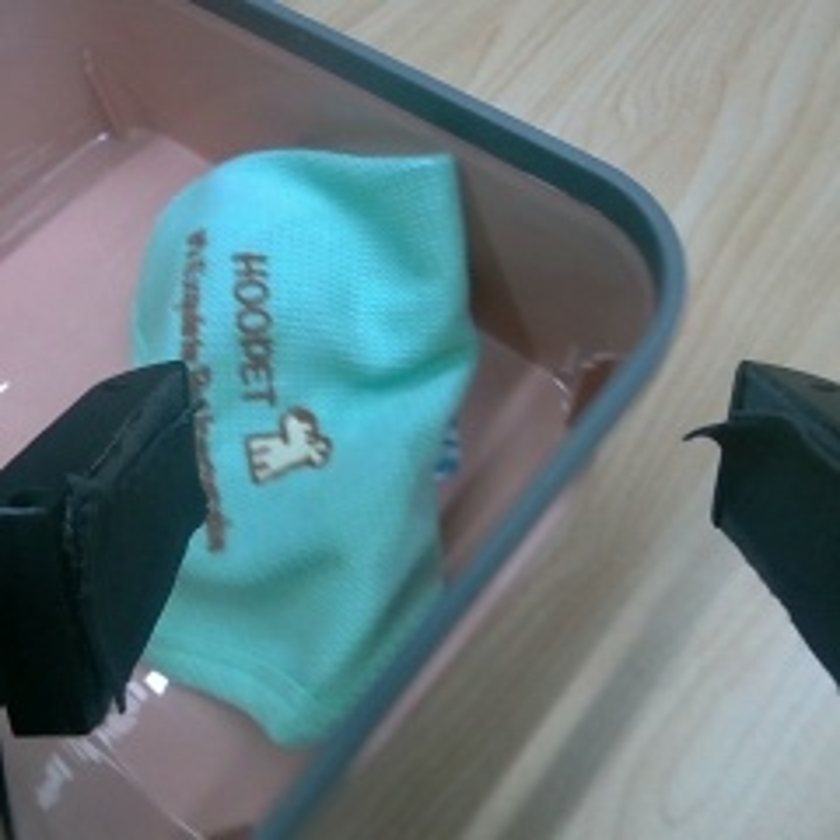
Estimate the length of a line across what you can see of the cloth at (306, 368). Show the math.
Real size ~ 16.5 cm
Opposite edges: (306, 152), (306, 743)
Apparent size = 743 - 152 = 591 px
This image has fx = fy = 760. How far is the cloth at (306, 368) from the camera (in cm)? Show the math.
Distance from the camera = focal length * real size / apparent size = 760 * 16.5 / 591 = 21.2 cm
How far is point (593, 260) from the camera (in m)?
0.203
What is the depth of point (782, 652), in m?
0.210
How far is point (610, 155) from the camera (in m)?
0.295
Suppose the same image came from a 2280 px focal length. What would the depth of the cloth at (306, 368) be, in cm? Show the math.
Distance from the camera = focal length * real size / apparent size = 2280 * 16.5 / 591 = 63.7 cm
